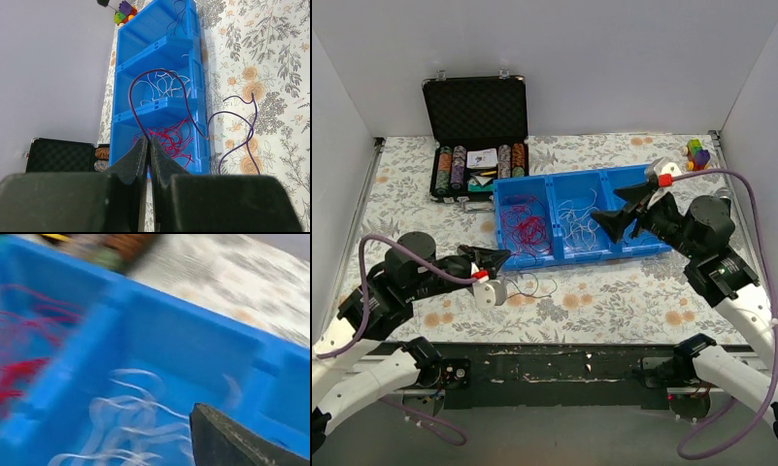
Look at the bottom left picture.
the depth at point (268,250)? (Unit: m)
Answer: 0.652
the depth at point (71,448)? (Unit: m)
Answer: 0.445
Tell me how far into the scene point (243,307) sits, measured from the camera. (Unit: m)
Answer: 0.586
